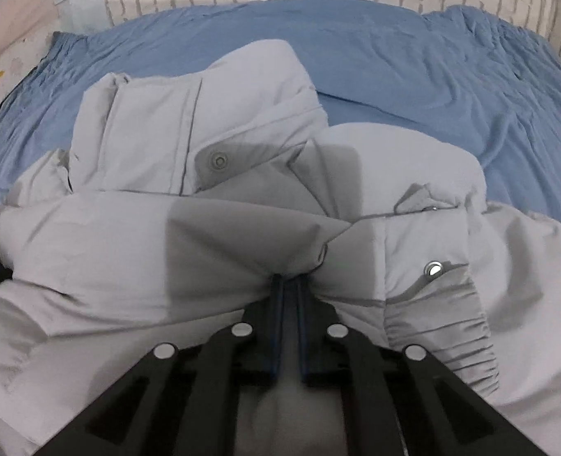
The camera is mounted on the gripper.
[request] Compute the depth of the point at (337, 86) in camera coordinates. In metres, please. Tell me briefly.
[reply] Roughly 0.239 m from the viewpoint.
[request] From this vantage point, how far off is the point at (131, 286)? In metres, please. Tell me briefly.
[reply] Around 0.111 m.
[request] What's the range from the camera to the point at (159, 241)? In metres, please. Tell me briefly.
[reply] Close to 0.115 m.
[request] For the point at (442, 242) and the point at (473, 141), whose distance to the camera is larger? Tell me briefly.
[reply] It's the point at (473, 141).
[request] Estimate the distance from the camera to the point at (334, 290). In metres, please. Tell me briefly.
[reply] About 0.110 m from the camera.
